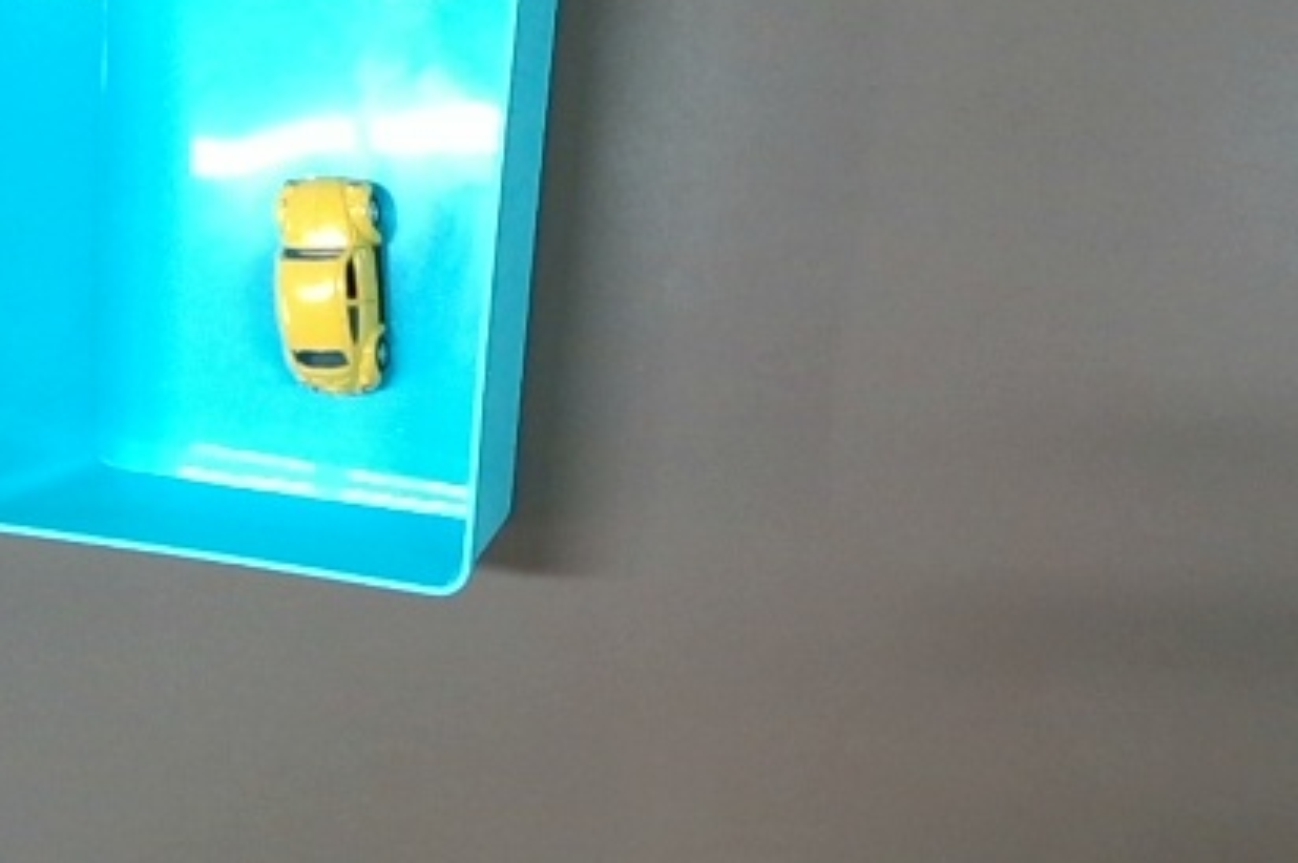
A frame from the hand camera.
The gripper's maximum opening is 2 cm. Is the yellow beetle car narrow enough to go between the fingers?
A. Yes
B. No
B.

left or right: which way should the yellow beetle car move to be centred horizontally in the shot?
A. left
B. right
B.

